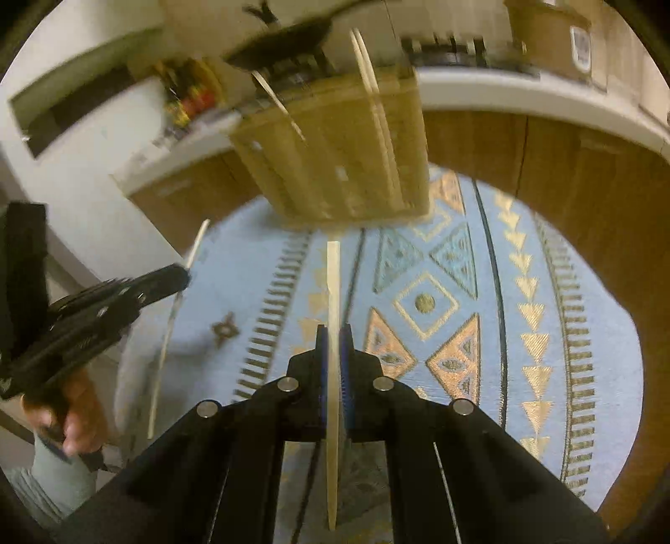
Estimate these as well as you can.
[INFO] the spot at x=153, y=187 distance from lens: 53.2 centimetres
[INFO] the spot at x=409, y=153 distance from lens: 19.0 centimetres
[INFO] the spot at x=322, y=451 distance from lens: 15.2 centimetres
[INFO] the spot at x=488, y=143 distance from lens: 35.0 centimetres
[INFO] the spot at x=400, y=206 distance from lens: 24.0 centimetres
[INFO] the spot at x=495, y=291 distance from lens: 18.1 centimetres
